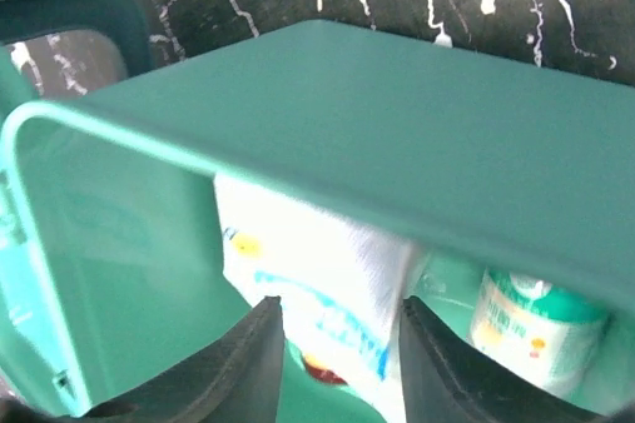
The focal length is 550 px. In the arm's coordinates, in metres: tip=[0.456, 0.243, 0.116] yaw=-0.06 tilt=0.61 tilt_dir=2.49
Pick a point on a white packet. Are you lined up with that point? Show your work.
White packet: at (307, 255)
Where the gripper would land if it went straight down: (384, 255)
Error right in the picture: about -0.027 m
Error up in the picture: about -0.007 m
Picture right, in the arm's axes = (cos(yaw), sin(yaw)) = (cos(-0.06), sin(-0.06)) = (0.998, -0.060)
Picture up, in the arm's axes = (-sin(yaw), cos(yaw)) = (0.060, 0.998)
Move = error right * picture right + error up * picture up = -0.027 * (0.998, -0.060) + (-0.007) * (0.060, 0.998) = (-0.027, -0.005) m
Target = tip + move = (0.456, 0.243) + (-0.027, -0.005) = (0.429, 0.238) m
Length of the move = sqrt((-0.027)^2 + (-0.005)^2) = 0.027 m
Lined up (within 0.02 m)? 0.027 >= 0.02, so no
